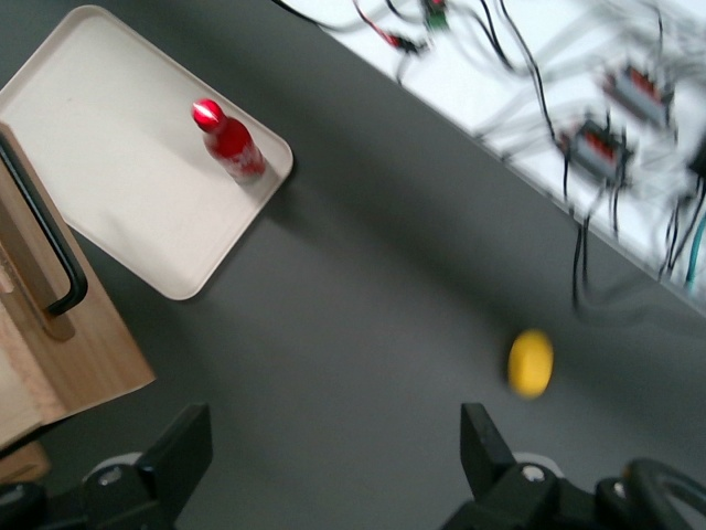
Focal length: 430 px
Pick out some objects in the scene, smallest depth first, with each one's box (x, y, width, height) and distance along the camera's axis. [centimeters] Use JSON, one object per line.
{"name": "wooden box", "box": [0, 124, 154, 325], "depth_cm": 28.2}
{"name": "red bottle", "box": [192, 99, 74, 84], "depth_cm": 46.4}
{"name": "yellow oval object", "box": [507, 329, 47, 70], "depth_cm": 56.2}
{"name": "white tray", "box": [0, 6, 293, 293], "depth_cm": 59.8}

